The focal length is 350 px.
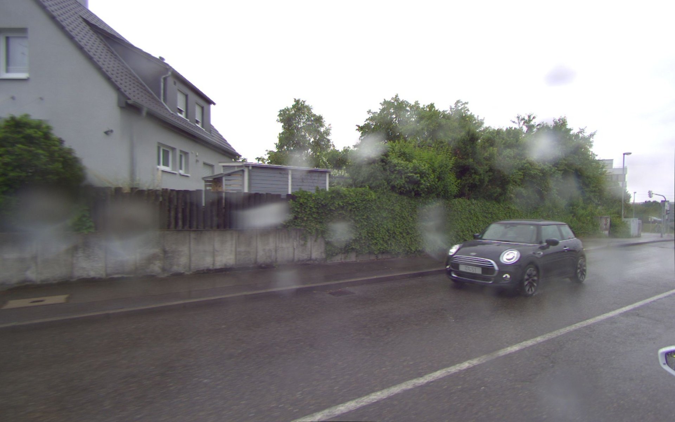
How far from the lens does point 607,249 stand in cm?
1495

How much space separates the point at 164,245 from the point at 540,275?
7665 millimetres

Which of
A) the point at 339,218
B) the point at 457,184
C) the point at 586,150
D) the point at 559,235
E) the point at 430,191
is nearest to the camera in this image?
the point at 559,235

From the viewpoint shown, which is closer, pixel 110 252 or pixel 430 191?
pixel 110 252

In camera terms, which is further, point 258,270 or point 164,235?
point 258,270

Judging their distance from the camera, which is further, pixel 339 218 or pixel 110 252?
pixel 339 218

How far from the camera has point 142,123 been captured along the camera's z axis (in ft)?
34.1

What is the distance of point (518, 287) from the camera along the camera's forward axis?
22.9 feet

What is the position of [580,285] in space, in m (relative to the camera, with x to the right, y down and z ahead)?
(5.20, 1.50, 7.50)

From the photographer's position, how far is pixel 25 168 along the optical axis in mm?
6265

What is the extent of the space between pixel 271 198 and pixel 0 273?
16.6 ft

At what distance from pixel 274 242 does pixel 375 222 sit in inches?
123

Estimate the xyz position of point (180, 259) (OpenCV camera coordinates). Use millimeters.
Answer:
(-3368, 921, 7302)

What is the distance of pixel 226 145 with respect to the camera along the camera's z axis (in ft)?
56.0

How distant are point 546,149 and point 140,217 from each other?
17.4 metres

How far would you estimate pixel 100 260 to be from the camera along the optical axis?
6499 millimetres

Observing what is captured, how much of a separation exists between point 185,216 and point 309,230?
9.90ft

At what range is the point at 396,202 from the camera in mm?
10584

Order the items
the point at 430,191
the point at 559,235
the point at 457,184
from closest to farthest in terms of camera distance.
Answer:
the point at 559,235, the point at 430,191, the point at 457,184

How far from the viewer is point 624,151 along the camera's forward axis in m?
35.0

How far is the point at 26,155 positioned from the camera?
18.7 feet

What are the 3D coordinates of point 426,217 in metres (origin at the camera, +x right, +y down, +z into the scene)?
(2.82, 0.14, 11.26)

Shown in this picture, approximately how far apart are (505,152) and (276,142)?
24.1 meters
